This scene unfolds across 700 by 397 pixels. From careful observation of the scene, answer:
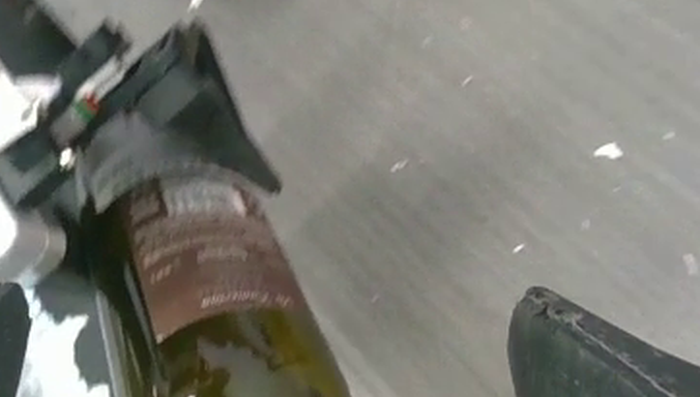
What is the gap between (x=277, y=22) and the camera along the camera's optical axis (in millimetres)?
507

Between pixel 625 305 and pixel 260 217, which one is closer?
pixel 260 217

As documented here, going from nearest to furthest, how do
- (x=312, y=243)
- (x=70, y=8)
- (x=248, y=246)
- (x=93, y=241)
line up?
1. (x=248, y=246)
2. (x=93, y=241)
3. (x=312, y=243)
4. (x=70, y=8)

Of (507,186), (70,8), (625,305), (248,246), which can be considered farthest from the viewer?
(70,8)

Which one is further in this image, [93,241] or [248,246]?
[93,241]

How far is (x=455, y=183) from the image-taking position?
0.437 meters

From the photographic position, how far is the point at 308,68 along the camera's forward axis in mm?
489

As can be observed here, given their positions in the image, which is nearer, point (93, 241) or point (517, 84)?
point (93, 241)

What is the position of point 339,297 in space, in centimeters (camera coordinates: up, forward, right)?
(-5.2, 44.8, -0.7)

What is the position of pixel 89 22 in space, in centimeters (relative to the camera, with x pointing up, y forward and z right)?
(12.3, 57.1, -18.3)

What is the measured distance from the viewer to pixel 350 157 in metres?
0.465

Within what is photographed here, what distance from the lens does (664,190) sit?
0.397 m

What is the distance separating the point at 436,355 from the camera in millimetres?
420

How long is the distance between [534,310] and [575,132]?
296mm

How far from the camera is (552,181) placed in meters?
0.418

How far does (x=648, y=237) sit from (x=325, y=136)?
17.8cm

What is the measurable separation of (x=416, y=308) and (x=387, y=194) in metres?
0.063

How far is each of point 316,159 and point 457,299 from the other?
0.114 metres

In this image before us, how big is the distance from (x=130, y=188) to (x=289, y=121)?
18.5 centimetres

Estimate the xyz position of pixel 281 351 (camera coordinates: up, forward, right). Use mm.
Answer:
(-47, 256, -22)

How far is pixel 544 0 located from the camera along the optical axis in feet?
1.449

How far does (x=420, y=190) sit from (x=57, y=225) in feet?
0.840

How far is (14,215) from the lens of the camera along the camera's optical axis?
195 mm
